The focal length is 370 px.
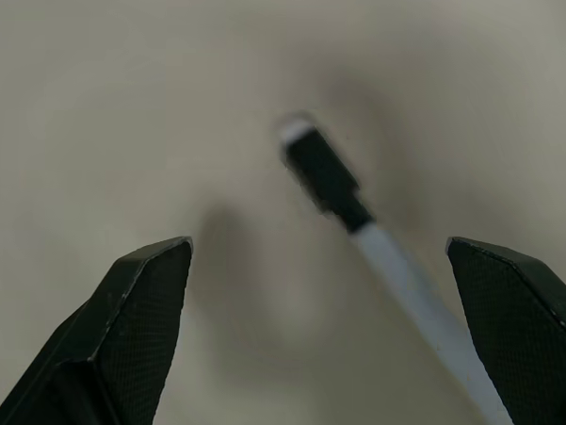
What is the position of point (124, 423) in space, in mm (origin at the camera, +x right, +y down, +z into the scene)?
(-26, 35, 62)

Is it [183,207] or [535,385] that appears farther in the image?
[183,207]

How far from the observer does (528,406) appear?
0.067 meters

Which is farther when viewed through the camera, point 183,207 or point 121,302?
point 183,207

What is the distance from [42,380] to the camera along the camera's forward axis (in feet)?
0.176

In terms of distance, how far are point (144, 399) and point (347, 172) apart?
0.073 meters

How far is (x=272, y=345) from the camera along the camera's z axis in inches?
4.34

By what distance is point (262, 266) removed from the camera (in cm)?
11.5

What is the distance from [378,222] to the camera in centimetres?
10.3

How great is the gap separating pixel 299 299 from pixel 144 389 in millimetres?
55

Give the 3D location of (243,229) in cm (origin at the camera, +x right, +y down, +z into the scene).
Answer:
(-1.2, 0.5, 11.6)

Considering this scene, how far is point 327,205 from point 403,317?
0.136ft

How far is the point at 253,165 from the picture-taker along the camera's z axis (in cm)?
11.6

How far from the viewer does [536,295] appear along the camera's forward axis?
0.213 ft

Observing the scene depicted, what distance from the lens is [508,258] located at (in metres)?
0.075

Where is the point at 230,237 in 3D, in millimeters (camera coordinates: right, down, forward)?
(-16, 8, 116)

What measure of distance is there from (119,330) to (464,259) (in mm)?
79

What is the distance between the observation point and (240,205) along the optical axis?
116mm

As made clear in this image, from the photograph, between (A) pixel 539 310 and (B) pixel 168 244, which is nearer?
(A) pixel 539 310

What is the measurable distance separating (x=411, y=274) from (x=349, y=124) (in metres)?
0.048

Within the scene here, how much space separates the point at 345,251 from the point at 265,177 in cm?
3.4
